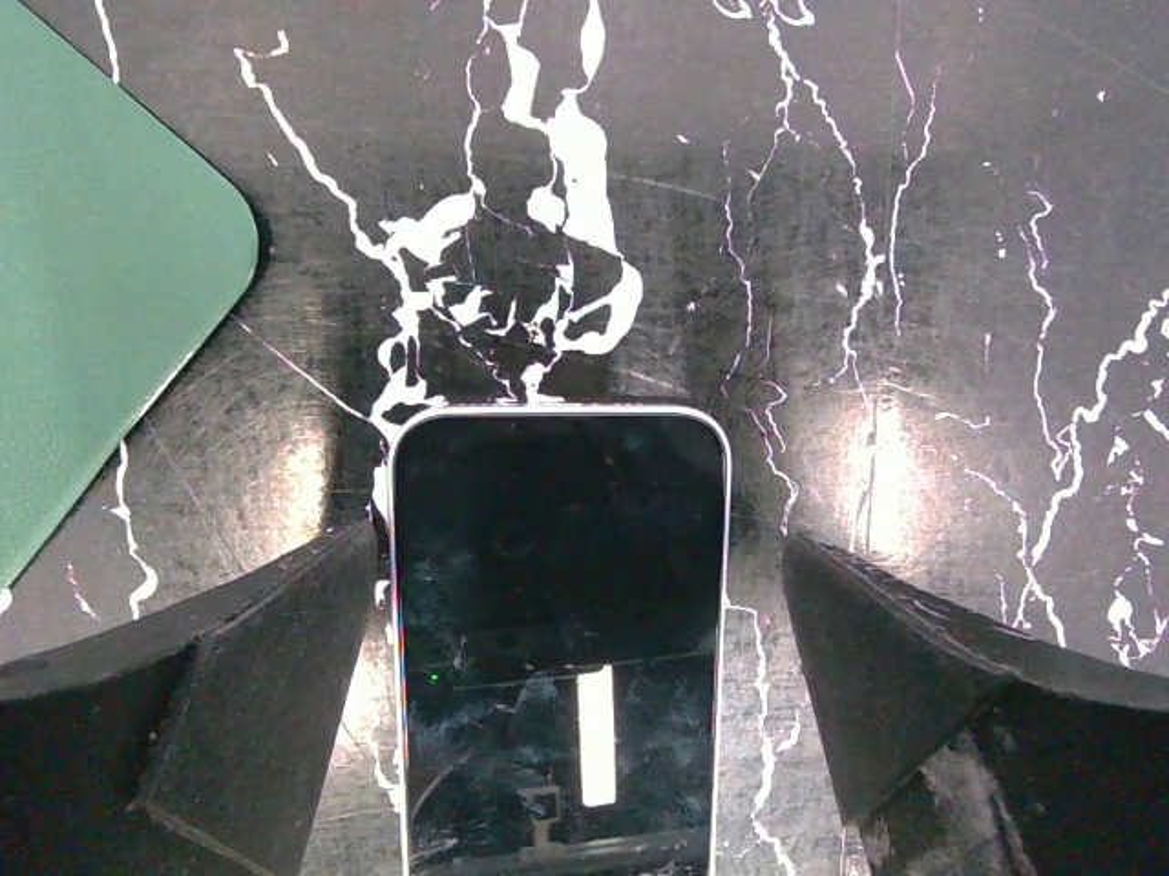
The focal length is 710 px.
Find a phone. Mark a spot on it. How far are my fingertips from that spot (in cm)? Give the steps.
Where the fingertips would meet: pixel (577, 537), depth ≈ 14.9 cm
Phone: pixel (558, 530), depth ≈ 15.1 cm
Forward = object depth - fingertip depth = 15.1 - 14.9 = 0.2 cm
Right of the fingertips ≈ -0.4 cm
Down from the fingertips ≈ -0.1 cm
Total distance = √(forward² + right² + down²) = √(0.2² + (-0.4)² + (-0.1)²) = 0.5 cm
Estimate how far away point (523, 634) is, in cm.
15.4
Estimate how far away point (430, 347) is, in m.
0.147
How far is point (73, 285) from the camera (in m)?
0.136
